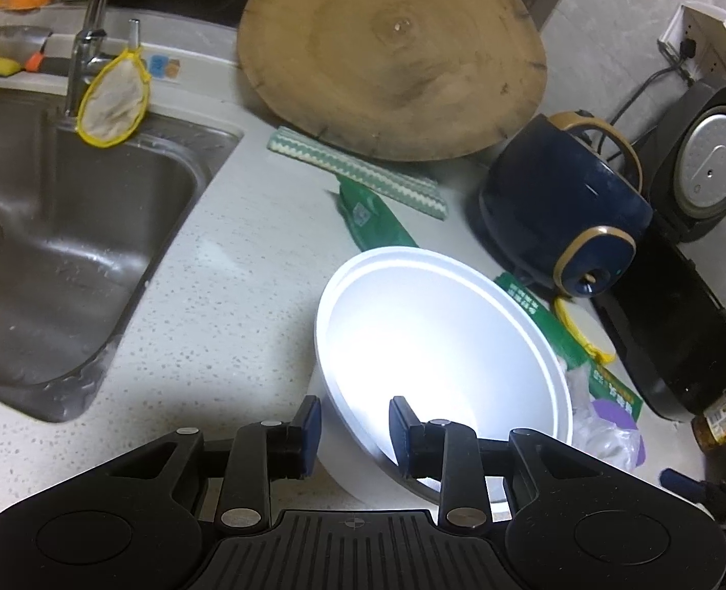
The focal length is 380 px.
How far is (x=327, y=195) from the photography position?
39.4cm

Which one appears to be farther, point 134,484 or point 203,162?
point 203,162

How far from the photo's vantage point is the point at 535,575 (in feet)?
0.137

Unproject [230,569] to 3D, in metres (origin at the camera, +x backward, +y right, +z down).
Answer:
(-0.044, -0.020, 0.041)

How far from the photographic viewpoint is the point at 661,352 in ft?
1.289

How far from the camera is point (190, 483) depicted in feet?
0.238

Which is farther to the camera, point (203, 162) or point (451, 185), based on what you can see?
point (451, 185)

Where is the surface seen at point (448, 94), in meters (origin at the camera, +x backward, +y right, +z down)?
(-0.431, 0.108, -0.253)

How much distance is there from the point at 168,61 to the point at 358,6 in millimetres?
277

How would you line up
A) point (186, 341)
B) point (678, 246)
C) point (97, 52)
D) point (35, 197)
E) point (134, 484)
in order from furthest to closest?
1. point (678, 246)
2. point (35, 197)
3. point (97, 52)
4. point (186, 341)
5. point (134, 484)

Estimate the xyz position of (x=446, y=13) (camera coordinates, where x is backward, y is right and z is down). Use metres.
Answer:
(-0.383, 0.107, -0.358)

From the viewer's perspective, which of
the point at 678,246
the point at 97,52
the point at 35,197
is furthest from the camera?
the point at 678,246

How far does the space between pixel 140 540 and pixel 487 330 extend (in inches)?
8.11

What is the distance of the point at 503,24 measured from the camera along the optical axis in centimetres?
38.5

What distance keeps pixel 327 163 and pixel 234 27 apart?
258 mm

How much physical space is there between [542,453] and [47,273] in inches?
22.68

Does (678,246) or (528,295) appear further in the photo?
(678,246)

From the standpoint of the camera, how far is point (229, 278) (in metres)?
0.258

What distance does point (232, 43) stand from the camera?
433 mm

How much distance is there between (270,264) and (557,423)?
0.737 ft

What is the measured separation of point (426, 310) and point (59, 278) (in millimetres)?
482

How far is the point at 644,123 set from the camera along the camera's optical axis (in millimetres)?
483

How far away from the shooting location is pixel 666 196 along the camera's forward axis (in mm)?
483
